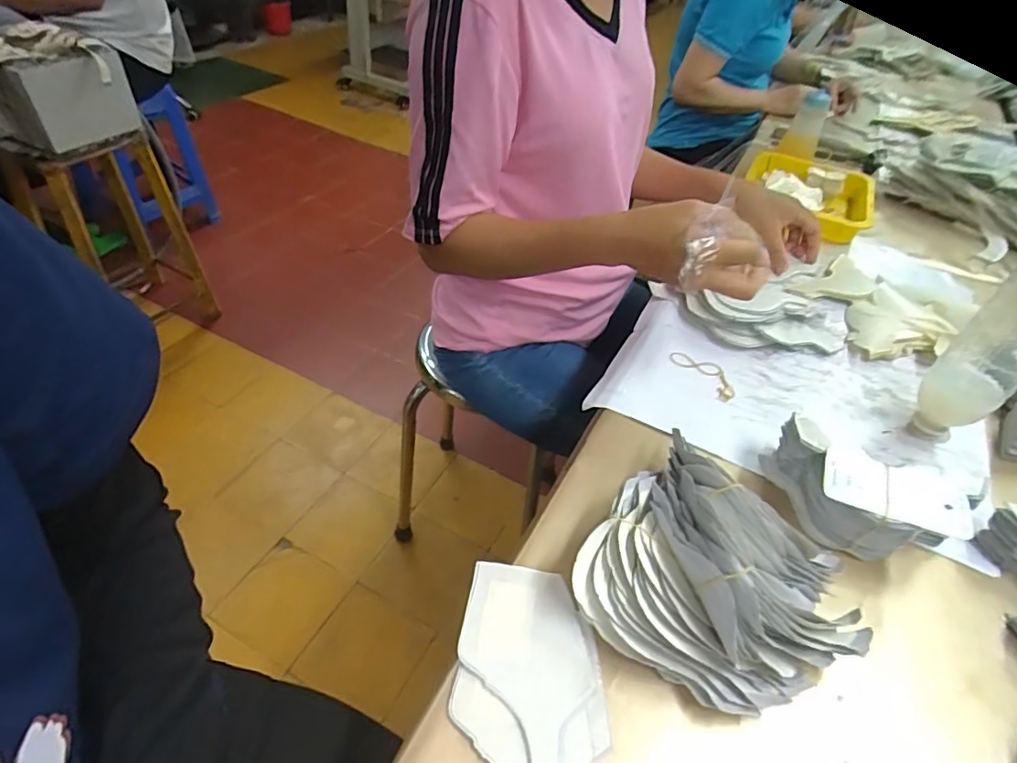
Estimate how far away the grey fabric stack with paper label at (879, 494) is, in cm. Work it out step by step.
Opposite edges: (760, 456), (963, 540)
Real span ≈ 18.5 cm
Span in the image = √((963 - 760)² + (540 - 456)²) = 220 px
Focal length ≈ 570 px
Depth = focal length × real span / span in the image = 570 × 18.5 / 220 = 47.9 cm
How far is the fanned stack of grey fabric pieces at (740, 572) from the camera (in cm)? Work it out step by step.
Opposite edges: (642, 472), (863, 655)
Real span ≈ 20.8 cm
Span in the image = √((863 - 642)² + (655 - 472)²) = 287 px
Depth = focal length × real span / span in the image = 570 × 20.8 / 287 = 41.3 cm
